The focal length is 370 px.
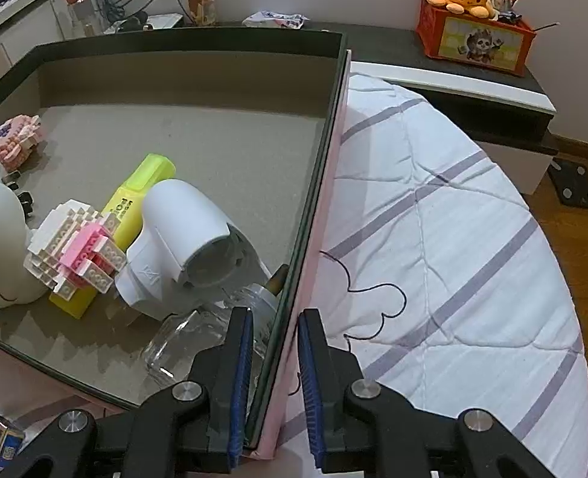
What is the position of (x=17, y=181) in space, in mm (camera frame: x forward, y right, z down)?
(217, -204, -41)

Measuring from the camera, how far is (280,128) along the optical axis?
236mm

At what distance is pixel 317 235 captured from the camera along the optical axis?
149 millimetres

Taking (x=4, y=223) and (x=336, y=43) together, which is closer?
(x=4, y=223)

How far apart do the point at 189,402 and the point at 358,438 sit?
1.47 inches

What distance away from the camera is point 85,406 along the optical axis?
0.447ft

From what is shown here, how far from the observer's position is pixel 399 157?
22.2cm

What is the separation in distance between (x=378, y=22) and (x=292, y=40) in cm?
103.8

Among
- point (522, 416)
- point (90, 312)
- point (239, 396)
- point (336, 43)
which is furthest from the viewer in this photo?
point (336, 43)

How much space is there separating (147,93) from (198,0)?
92.1 cm

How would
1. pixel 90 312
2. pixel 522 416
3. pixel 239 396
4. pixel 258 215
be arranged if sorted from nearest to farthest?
pixel 239 396
pixel 522 416
pixel 90 312
pixel 258 215

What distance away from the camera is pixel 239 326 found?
0.10m

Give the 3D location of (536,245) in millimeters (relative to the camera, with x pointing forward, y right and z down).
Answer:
(183, 141, 5)

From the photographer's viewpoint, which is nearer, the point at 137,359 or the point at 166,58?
the point at 137,359

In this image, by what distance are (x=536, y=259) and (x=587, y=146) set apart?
63.47 inches

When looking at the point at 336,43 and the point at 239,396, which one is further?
the point at 336,43

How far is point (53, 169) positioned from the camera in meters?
0.22

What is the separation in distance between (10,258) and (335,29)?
112.7 cm

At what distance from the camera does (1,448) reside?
0.11 m

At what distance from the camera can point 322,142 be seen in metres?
0.15

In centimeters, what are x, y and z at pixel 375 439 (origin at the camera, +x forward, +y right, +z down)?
(6.7, 1.7, 4.1)

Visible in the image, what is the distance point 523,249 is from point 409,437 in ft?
0.53

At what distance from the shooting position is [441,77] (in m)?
0.85
